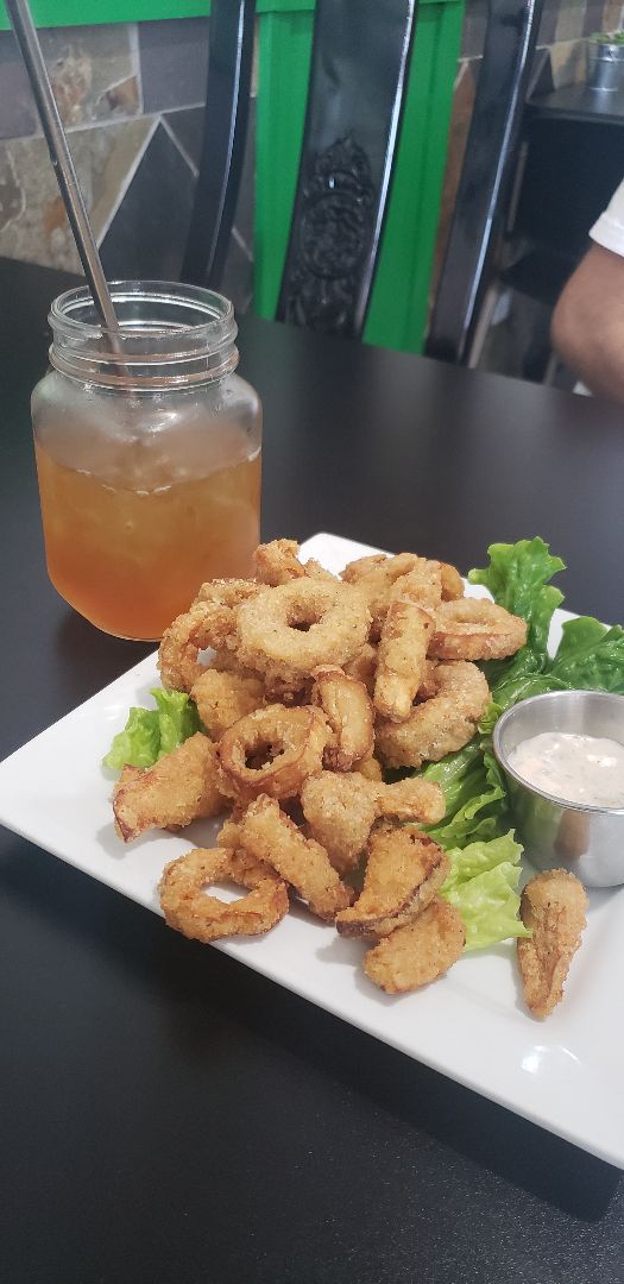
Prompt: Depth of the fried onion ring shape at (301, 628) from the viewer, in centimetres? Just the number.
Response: 52.3

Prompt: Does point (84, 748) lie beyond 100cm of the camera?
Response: no

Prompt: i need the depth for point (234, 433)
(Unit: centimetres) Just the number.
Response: 56.0

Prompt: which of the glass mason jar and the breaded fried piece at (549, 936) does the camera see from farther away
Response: glass mason jar

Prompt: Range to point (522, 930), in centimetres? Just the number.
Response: 43.7

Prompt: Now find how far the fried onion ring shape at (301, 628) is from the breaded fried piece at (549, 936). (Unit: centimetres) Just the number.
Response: 14.6

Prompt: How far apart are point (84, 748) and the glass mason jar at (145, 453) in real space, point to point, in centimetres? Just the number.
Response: 11.4

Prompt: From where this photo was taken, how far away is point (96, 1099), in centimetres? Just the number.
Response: 40.3

